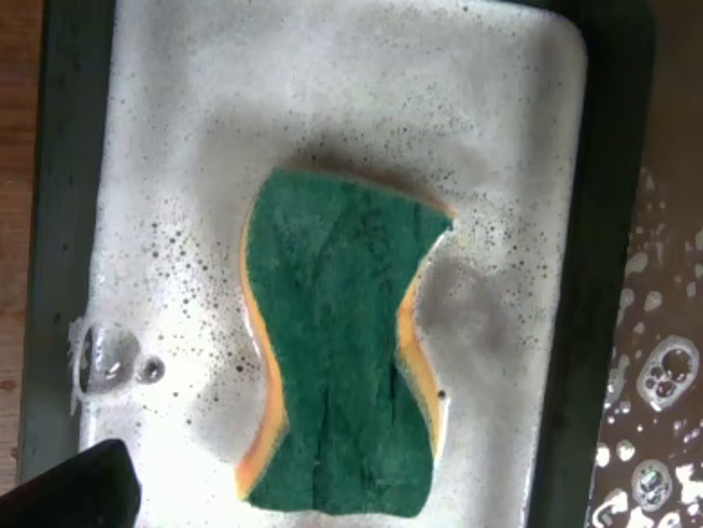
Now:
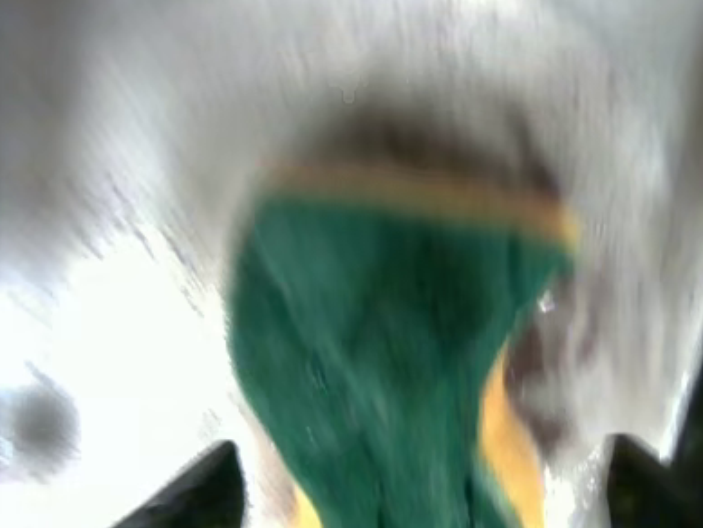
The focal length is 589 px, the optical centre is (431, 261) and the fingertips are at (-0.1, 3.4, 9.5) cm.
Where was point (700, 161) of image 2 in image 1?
[533, 185]
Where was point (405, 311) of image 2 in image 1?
[354, 243]
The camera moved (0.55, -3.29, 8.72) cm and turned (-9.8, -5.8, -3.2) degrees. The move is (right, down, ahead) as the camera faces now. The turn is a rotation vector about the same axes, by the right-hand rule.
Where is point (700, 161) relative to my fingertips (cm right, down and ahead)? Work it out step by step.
In image 1: (533, 185)
Lens distortion: small
With the camera's turn undone = (533, 185) rotated by (9.8, 5.8, 3.2) degrees = (608, 84)
Parallax in x = 608 − 700 = -92 px
Pixels from centre = 608 − 431 = 177 px
Depth = (focal length × move right − pixels from centre × move ahead) ÷ parallax = (589 × 0.55 − 177 × 8.72) ÷ (-92) = (323.95 − 1543.44) ÷ (-92) = -1219.49 ÷ (-92) = 13.3 cm
Right of the camera = (x − centre x) × depth ÷ focal length = (700 − 431) × 13.3 ÷ 589 = 6.1 cm
Down from the camera = (y − centre y) × depth ÷ focal length = (161 − 261) × 13.3 ÷ 589 = -2.3 cm
Offset = (right, down, depth) − fingertips = (6.1, -2.3, 13.3) − (-0.1, 3.4, 9.5) = (6.2, -5.7, 3.8) cm
Between the fingers? no
